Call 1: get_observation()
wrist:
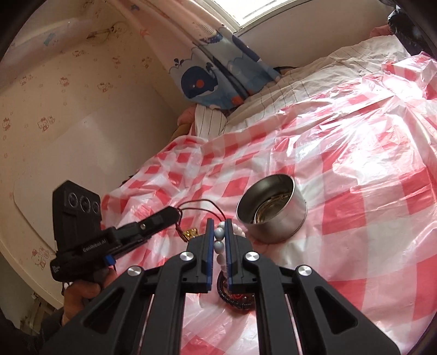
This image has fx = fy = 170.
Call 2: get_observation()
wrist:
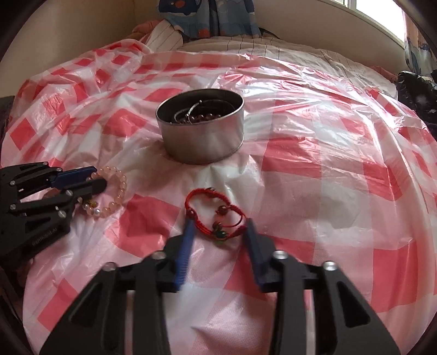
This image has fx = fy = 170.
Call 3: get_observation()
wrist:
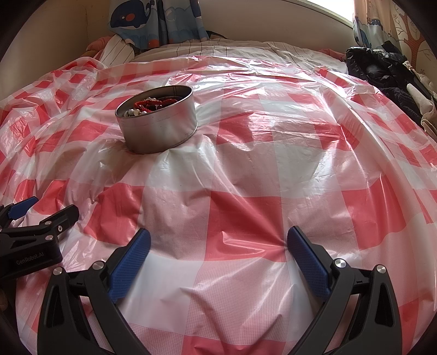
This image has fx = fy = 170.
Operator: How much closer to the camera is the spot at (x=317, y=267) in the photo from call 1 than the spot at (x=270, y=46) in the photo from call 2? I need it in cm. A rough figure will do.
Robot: 37 centimeters
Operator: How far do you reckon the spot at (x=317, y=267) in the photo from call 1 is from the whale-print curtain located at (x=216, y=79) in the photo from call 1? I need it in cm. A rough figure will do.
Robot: approximately 100 centimeters
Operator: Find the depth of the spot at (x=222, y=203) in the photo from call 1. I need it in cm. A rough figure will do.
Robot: approximately 35 centimeters
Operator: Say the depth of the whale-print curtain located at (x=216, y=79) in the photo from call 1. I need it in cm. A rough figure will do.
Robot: approximately 85 centimeters
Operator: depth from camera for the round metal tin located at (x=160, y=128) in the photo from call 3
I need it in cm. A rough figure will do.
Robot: approximately 16 centimeters
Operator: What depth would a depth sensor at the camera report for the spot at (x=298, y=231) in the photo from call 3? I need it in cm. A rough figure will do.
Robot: approximately 10 centimeters
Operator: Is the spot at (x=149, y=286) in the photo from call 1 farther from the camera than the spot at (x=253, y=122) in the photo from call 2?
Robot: no
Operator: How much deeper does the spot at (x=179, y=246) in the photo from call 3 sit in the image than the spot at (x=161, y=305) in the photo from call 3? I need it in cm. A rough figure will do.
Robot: approximately 3 centimeters
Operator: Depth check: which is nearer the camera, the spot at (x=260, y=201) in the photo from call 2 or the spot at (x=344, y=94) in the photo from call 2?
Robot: the spot at (x=260, y=201) in the photo from call 2
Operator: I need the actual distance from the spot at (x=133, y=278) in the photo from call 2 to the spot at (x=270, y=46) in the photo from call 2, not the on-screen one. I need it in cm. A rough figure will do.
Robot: approximately 80 centimeters
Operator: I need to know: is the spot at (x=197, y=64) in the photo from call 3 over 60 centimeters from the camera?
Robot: no
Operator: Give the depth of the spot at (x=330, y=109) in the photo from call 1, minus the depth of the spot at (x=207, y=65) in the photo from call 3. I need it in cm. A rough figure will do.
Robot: -7 centimeters
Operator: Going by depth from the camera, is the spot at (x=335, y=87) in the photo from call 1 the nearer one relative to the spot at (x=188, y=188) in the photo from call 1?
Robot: yes
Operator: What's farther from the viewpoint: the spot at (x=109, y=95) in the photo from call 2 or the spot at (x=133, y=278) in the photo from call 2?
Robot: the spot at (x=109, y=95) in the photo from call 2
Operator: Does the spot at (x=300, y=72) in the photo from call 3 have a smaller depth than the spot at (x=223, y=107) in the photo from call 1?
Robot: yes
